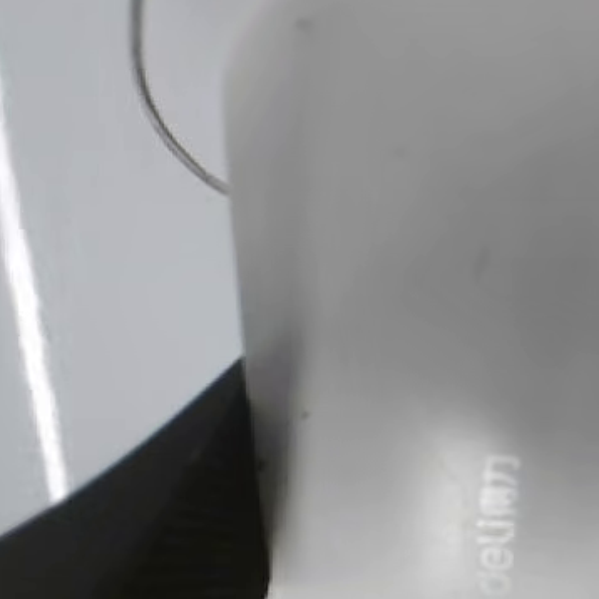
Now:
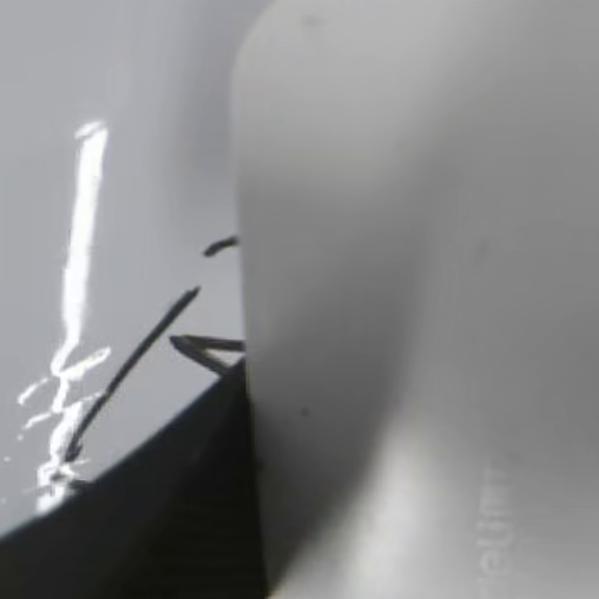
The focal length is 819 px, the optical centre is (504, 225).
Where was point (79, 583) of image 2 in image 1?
on the gripper
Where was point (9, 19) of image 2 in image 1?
out of view
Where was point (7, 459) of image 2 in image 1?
out of view
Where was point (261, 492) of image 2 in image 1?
on the gripper
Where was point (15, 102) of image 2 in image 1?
out of view
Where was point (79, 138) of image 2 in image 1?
out of view
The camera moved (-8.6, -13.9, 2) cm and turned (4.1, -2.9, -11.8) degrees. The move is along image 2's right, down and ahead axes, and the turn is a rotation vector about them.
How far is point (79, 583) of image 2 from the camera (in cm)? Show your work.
Match in image 1: it moves with the camera, so can't triangulate
Depth ≈ 6.7 cm
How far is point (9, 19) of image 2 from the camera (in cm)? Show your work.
Match in image 1: out of view, so can't triangulate
Depth ≈ 12.9 cm
